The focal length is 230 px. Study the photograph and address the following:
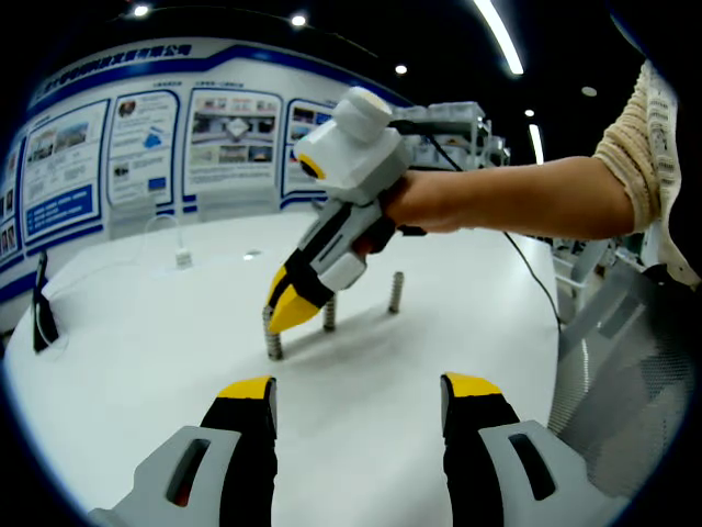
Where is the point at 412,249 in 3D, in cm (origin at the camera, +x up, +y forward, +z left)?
(5.6, 64.5, -16.6)

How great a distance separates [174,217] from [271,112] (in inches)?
52.51

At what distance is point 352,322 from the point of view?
0.286 m

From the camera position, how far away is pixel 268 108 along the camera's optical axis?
1740 mm

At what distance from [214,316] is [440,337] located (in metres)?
0.289

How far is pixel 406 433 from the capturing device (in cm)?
14.3

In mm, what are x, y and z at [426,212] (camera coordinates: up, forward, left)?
(43, 168, -55)

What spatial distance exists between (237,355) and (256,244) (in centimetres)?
43.2

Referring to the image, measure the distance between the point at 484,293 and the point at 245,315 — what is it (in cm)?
40.5

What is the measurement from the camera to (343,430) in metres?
0.143

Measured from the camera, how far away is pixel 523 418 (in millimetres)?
136

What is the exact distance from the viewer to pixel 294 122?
1.984 m

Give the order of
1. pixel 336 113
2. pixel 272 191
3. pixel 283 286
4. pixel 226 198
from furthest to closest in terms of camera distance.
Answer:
1. pixel 272 191
2. pixel 226 198
3. pixel 283 286
4. pixel 336 113

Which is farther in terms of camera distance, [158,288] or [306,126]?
[306,126]

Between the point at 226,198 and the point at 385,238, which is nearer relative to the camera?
the point at 385,238

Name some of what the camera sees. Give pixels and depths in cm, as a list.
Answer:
- spring [272,344]: 20.1 cm

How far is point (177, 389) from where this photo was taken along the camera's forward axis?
0.144 metres

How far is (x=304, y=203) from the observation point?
2407mm
